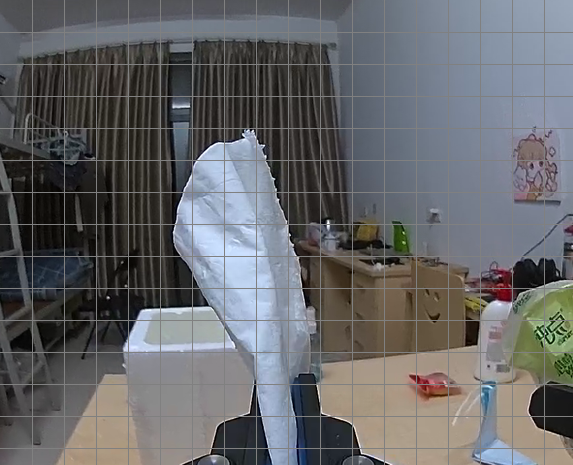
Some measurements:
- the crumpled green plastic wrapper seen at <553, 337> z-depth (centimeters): 14
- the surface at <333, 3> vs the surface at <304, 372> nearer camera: surface at <304, 372>
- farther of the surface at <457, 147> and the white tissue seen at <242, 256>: surface at <457, 147>
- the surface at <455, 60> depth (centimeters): 202
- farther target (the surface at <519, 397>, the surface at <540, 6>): surface at <540, 6>
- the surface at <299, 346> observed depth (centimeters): 11
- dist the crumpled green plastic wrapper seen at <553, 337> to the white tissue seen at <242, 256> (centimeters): 13
